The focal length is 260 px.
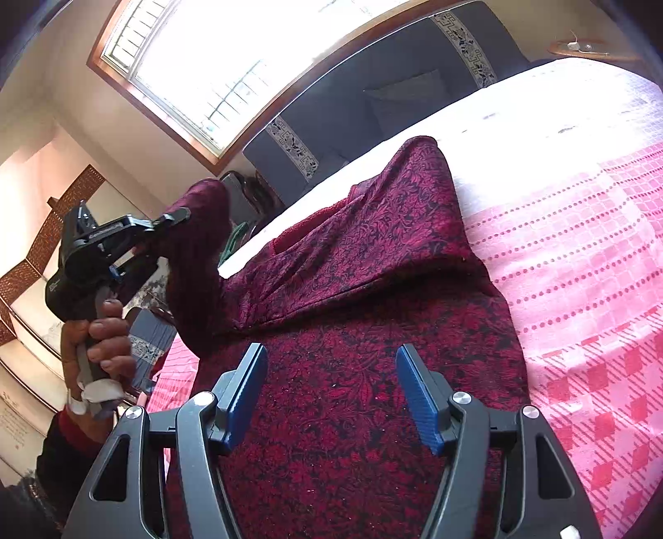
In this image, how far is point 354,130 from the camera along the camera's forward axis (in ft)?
3.437

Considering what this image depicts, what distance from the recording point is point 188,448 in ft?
0.166

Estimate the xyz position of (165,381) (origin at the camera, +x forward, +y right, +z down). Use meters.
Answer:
(0.517, -0.420, 0.252)

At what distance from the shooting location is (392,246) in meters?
0.195

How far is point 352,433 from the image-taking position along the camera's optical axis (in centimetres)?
13.4

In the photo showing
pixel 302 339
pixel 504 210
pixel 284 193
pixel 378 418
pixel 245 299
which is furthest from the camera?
pixel 284 193

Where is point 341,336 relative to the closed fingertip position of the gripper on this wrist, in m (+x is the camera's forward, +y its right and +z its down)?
(0.070, 0.007, 0.007)

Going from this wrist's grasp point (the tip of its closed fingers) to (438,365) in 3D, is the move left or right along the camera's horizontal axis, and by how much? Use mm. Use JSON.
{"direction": "right", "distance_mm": 58}

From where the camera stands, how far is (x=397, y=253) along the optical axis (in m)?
0.183

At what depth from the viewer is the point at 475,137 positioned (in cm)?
25.3

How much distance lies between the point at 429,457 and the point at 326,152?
4.297ft

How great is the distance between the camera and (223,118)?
4.783ft

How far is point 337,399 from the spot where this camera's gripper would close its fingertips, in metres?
0.052

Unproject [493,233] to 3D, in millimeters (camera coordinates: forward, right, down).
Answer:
(168, 127, -38)

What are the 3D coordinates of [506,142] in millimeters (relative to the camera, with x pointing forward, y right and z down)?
(206, 200, -158)

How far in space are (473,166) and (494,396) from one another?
0.770 feet

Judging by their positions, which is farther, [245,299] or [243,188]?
[243,188]

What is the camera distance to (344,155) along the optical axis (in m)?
1.155

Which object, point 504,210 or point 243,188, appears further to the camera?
point 243,188

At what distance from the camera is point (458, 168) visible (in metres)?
0.241

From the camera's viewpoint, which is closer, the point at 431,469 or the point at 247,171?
the point at 431,469

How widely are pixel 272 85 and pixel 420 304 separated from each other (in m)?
1.743

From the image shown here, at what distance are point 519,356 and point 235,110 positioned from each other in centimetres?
195.7

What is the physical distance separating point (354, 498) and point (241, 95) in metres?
1.949

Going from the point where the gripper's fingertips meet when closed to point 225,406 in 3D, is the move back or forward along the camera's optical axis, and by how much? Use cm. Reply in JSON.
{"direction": "back", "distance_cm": 5.7}

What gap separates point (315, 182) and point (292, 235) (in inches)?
38.48

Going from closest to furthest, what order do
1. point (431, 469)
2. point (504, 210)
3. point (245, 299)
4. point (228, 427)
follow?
point (228, 427) < point (431, 469) < point (504, 210) < point (245, 299)
